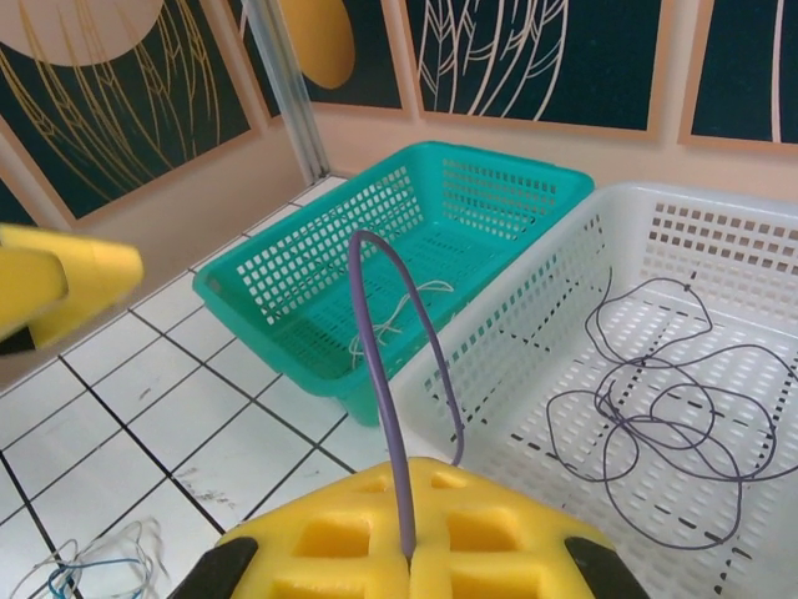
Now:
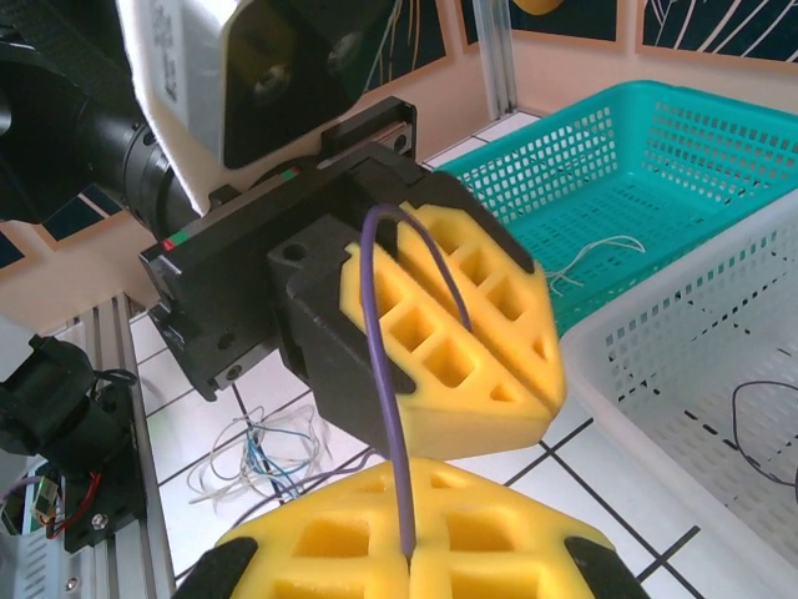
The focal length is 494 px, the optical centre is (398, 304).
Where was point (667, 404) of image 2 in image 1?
[495, 432]
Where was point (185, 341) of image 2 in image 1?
moved
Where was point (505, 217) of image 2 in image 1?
[327, 279]
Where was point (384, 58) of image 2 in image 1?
[185, 135]
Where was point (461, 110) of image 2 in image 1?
[276, 179]
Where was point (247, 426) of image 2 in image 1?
[57, 567]
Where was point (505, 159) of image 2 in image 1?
[317, 223]
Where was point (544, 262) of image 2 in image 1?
[369, 316]
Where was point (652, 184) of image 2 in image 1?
[455, 229]
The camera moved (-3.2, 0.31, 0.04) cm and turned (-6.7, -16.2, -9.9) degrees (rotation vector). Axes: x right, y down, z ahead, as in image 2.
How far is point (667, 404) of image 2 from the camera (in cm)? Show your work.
Match in image 1: (495, 432)
Lens distortion: small
With the camera's turn undone = (495, 432) rotated by (6.7, 16.2, 9.9) degrees = (626, 409)
Shift in x = 626 − 667 = -41 px
Pixels from centre = 626 − 398 = 228 px
Depth = (focal length × move right − pixels from centre × move ahead) ÷ shift = (494 × (-3.2) − 228 × 0.04) ÷ (-41) = (-1580.8 − 9.12) ÷ (-41) = -1589.92 ÷ (-41) = 38.8 cm
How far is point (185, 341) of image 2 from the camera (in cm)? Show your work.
Match in image 1: it moved, so can't triangulate
Depth by eye ≈ 12.7 cm
